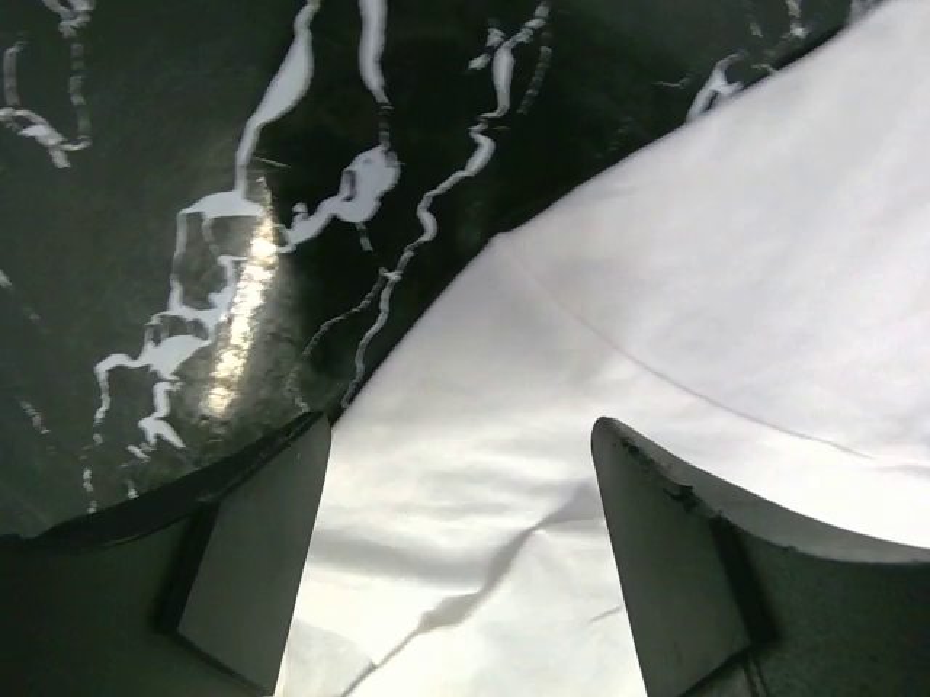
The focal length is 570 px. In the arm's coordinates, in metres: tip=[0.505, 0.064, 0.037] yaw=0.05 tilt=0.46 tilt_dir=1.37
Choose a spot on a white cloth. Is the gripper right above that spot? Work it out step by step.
White cloth: pixel (721, 296)
Spot straight below the gripper: (452, 389)
Offset right in the image ≈ 0.079 m
Offset up in the image ≈ 0.027 m
Image right, in the arm's axes = (cos(yaw), sin(yaw)) = (cos(0.05), sin(0.05)) = (0.999, 0.050)
Image up, in the arm's axes = (-sin(yaw), cos(yaw)) = (-0.050, 0.999)
Move = offset right * image right + offset up * image up = 0.079 * (0.999, 0.050) + 0.027 * (-0.050, 0.999) = (0.078, 0.031) m
Goal = tip + move = (0.505, 0.064) + (0.078, 0.031) = (0.583, 0.095) m
Length of the move = sqrt(0.078^2 + 0.031^2) = 0.084 m
Lined up (within 0.02 m)? 0.084 >= 0.02, so no
